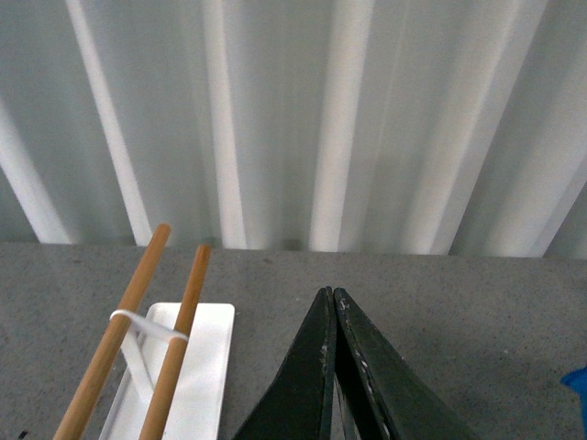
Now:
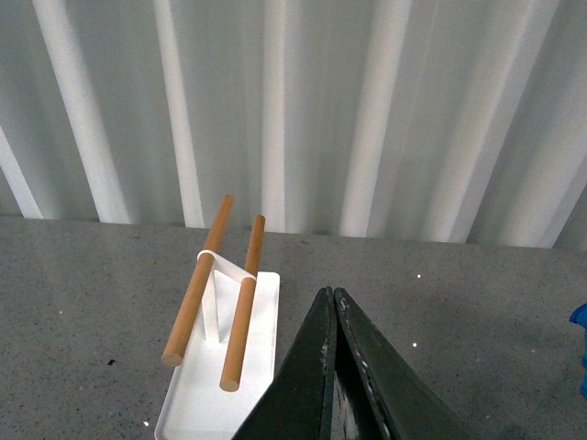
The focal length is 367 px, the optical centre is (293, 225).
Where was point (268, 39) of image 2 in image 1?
[206, 32]
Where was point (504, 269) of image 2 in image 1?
[490, 286]
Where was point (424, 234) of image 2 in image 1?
[403, 245]
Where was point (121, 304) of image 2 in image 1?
[46, 352]
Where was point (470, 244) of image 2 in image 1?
[454, 256]
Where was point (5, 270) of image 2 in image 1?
out of view
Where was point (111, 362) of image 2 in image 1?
[23, 434]
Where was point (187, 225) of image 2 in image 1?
[137, 244]
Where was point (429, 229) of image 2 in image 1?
[409, 240]
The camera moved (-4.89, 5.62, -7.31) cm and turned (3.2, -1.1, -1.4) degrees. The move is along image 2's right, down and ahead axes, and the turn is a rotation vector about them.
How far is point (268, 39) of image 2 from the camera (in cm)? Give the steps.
Same point in image 1: (206, 32)
Lens distortion: small
Corrected for the turn = (206, 32) rotated by (-3.2, 1.1, 1.4) degrees = (220, 56)
Parallax in x = 220 - 268 = -48 px
Pixels from centre = 220 - 293 = -73 px
Depth = (focal length × move right - pixels from centre × move ahead) / parallax = (367 × (-4.89) - (-73) × (-7.31)) / (-48) = (-1794.63 - 533.63) / (-48) = -2328.26 / (-48) = 48.5 cm
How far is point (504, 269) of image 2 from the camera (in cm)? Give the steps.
Same point in image 1: (490, 286)
Lens distortion: small
Corrected for the turn = (490, 286) rotated by (-3.2, 1.1, 1.4) degrees = (500, 313)
Parallax in y = 313 - 269 = 44 px
Pixels from centre = 313 - 225 = 88 px
Depth = (focal length × move down - pixels from centre × move ahead) / parallax = (367 × 5.62 - 88 × (-7.31)) / 44 = (2062.54 - (-643.28)) / 44 = 2705.82 / 44 = 61.5 cm
